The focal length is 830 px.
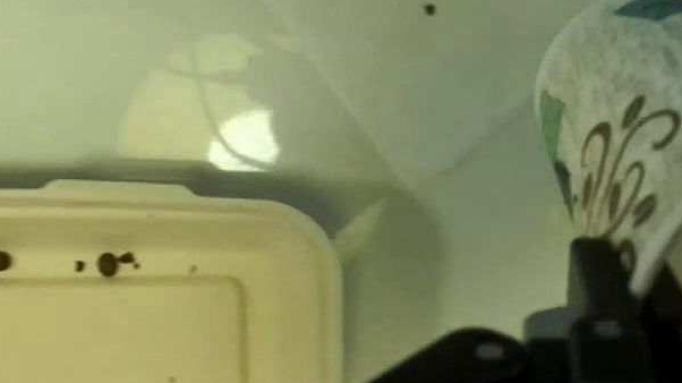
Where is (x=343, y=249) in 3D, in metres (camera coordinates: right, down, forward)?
(0.002, 0.025, 0.363)

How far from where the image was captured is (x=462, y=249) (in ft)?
1.200

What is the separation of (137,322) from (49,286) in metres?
0.037

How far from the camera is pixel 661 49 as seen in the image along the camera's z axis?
184 mm

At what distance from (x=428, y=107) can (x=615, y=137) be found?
186 millimetres

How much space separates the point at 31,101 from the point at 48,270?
68 millimetres

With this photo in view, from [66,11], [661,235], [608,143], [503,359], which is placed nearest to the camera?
[503,359]

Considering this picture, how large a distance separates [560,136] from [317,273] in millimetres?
172

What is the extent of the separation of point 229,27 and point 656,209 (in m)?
0.239

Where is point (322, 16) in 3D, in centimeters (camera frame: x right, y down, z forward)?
(-0.7, -7.2, 35.0)

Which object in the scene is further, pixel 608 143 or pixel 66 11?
pixel 66 11

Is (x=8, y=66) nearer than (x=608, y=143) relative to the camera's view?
No

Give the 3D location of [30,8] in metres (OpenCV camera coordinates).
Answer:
(-0.119, -0.071, 0.346)

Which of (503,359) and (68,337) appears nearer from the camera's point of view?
(503,359)

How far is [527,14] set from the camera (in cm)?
35.3

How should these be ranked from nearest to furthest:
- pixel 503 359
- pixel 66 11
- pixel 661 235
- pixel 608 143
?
pixel 503 359, pixel 661 235, pixel 608 143, pixel 66 11

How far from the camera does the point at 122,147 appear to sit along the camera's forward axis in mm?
354

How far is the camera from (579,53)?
0.215 m

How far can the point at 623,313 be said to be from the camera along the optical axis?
13.0 cm

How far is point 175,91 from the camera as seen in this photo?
1.155 ft

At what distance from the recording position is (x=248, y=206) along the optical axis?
0.344 m

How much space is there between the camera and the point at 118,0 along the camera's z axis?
0.346m

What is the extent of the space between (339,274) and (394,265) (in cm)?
2.5
